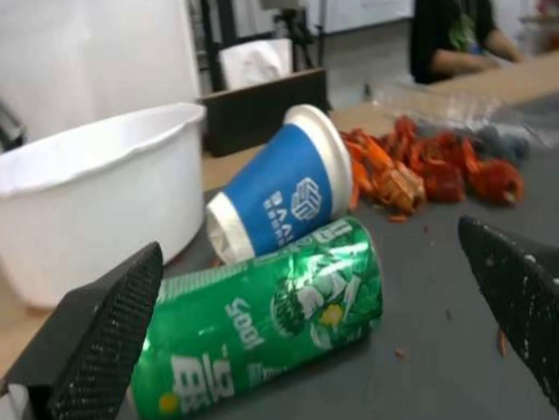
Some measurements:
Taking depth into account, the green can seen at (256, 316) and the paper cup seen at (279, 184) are 127 mm apart.
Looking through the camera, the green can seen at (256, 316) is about 188 mm away.
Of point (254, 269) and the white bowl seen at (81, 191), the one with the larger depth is the white bowl seen at (81, 191).
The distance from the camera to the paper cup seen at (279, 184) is 300 mm.
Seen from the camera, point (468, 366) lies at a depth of 200 mm.
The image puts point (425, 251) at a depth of 294 mm.
